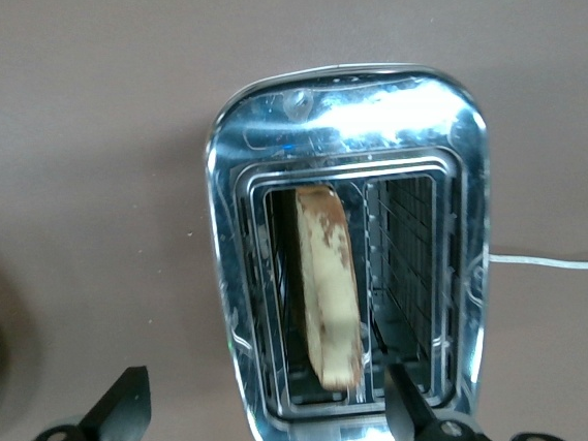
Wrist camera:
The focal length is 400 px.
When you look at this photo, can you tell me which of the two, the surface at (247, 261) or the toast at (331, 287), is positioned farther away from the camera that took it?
The surface at (247, 261)

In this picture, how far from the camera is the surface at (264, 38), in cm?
About 35.4 cm

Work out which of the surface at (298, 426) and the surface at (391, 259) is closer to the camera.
The surface at (298, 426)

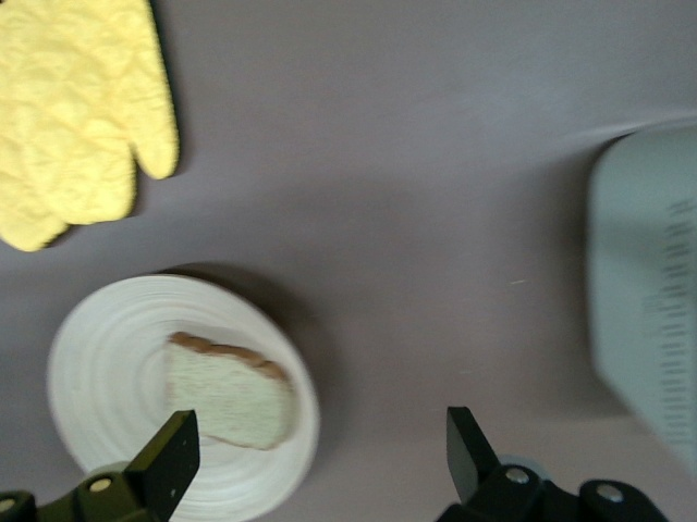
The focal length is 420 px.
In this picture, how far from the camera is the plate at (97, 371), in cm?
About 46.8 cm

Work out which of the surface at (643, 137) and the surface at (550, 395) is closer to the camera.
The surface at (643, 137)

